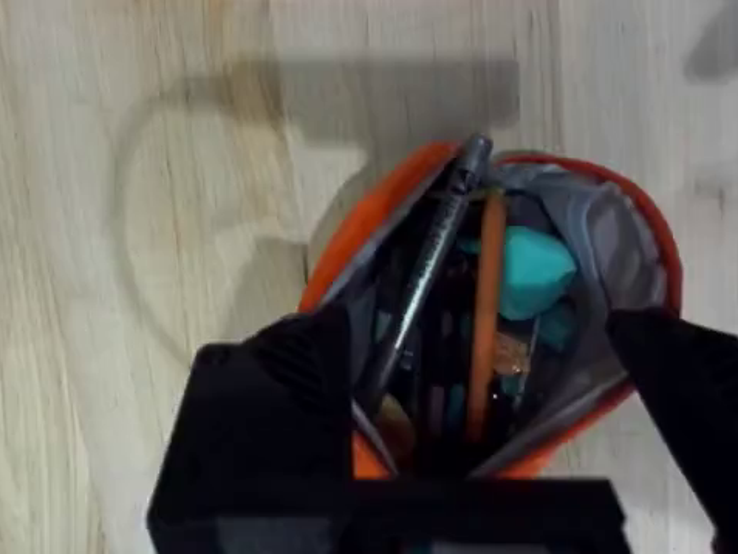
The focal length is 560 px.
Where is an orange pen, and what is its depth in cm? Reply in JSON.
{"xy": [489, 307], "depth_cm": 24.7}
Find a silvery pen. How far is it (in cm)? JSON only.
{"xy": [426, 276], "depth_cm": 25.0}
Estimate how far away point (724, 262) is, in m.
0.28
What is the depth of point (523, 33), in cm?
26.9
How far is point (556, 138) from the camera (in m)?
0.28
